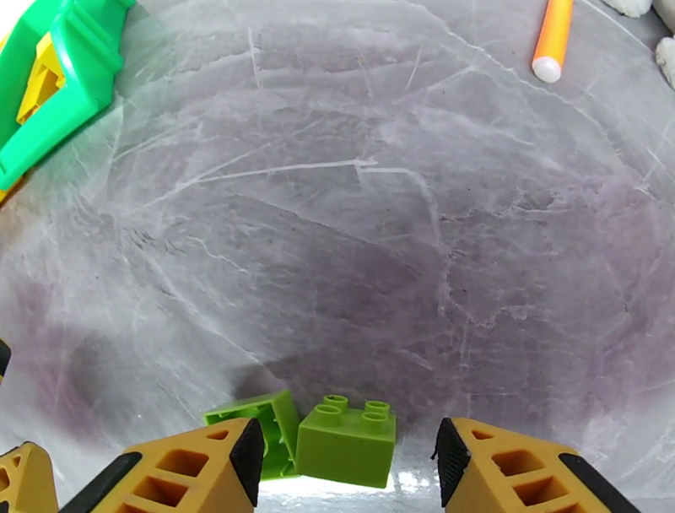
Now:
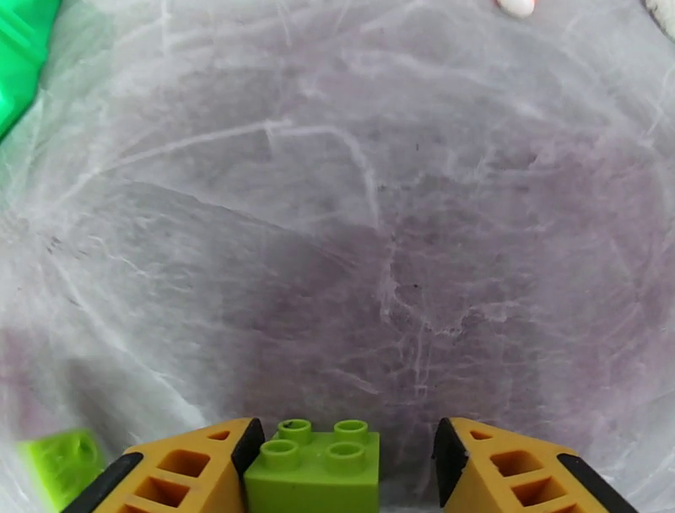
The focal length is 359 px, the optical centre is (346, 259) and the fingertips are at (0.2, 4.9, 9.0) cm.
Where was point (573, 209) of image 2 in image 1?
[579, 239]
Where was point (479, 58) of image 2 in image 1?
[516, 120]
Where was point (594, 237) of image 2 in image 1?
[594, 261]
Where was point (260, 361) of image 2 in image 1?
[344, 343]
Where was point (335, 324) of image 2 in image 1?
[404, 316]
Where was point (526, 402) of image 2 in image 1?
[539, 382]
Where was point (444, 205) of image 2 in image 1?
[486, 233]
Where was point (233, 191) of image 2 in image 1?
[329, 211]
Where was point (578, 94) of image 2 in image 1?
[589, 149]
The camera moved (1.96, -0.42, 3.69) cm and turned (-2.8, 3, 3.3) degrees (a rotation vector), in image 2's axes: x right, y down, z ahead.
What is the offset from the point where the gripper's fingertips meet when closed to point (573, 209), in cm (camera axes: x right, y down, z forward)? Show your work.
Same point in image 1: (579, 239)
Lens distortion: too large to triangulate
Depth by eye: about 9.6 cm
Right of the camera: about 7.3 cm
Down from the camera: about -1.6 cm
Offset = (right, down, depth) - fingertips = (7.3, -1.6, 9.6) - (0.2, 4.9, 9.0) = (7.1, -6.5, 0.6) cm
Between the fingers? no
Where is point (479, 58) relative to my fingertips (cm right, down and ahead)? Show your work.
Same point in image 1: (516, 120)
Lens distortion: too large to triangulate
Depth by eye: about 10.2 cm
Right of the camera: about 4.6 cm
Down from the camera: about -7.0 cm
Offset = (right, down, depth) - fingertips = (4.6, -7.0, 10.2) - (0.2, 4.9, 9.0) = (4.4, -11.9, 1.2) cm
Between the fingers? no
